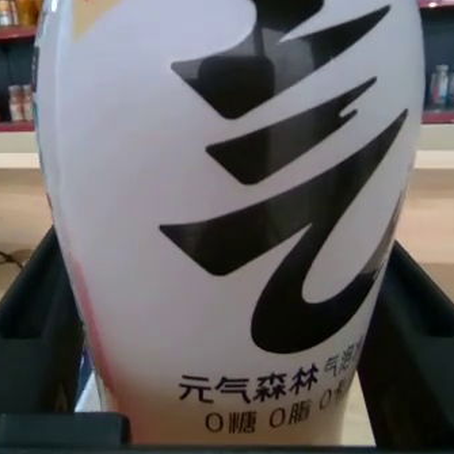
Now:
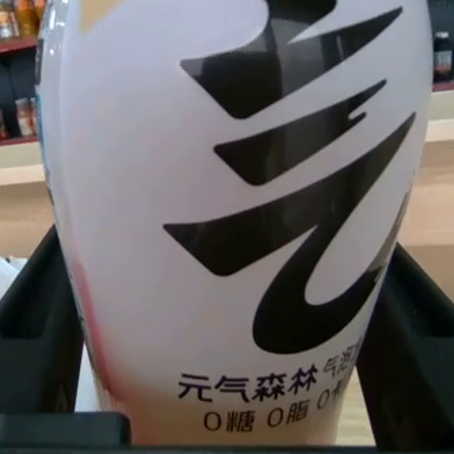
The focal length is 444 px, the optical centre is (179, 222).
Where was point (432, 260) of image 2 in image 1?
hidden
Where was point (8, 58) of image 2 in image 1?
[8, 45]
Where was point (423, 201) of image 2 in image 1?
hidden
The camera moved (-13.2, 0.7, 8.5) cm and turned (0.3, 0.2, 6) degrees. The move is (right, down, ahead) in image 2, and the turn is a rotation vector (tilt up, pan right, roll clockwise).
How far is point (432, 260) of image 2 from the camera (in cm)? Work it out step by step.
In image 1: hidden, so can't triangulate
Estimated depth ≈ 49.7 cm
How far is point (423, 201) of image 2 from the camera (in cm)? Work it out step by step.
In image 1: hidden, so can't triangulate
Estimated depth ≈ 50.0 cm
